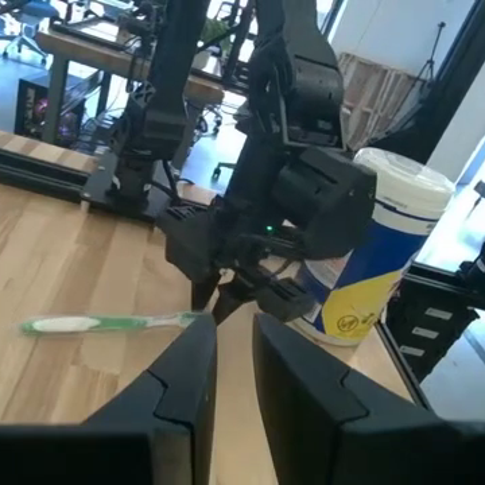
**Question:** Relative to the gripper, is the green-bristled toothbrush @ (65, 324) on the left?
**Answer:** Yes

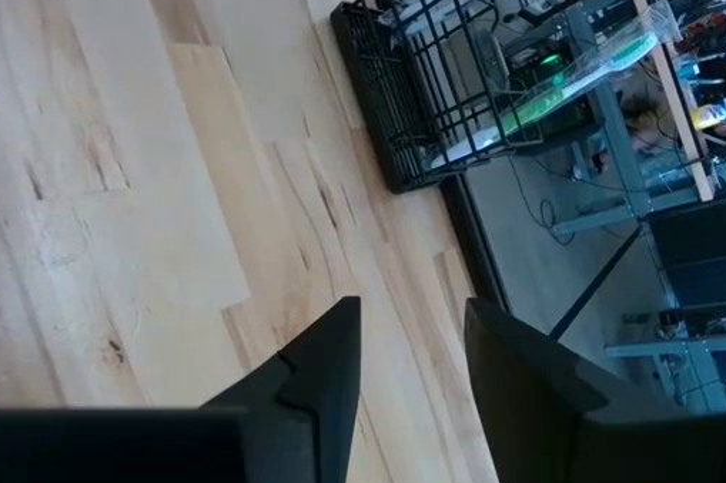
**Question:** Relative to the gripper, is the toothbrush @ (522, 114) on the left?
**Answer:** No

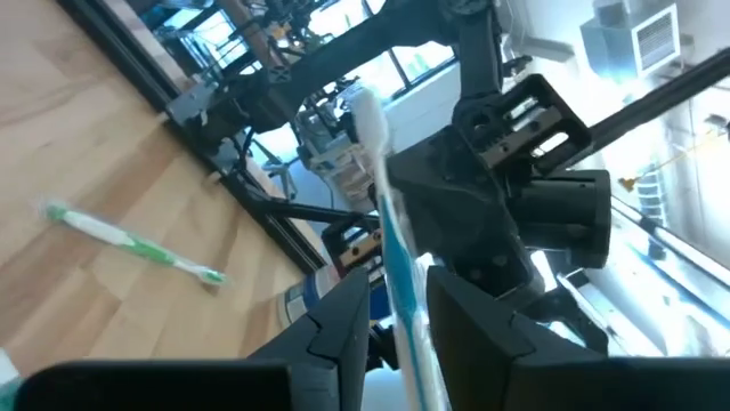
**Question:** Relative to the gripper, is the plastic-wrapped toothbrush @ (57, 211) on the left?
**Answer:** Yes

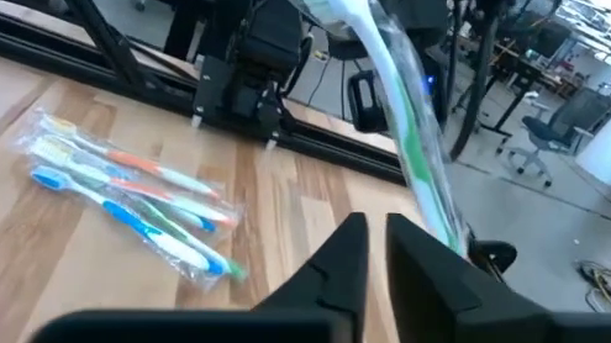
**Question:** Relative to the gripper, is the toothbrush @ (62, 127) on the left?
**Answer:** Yes

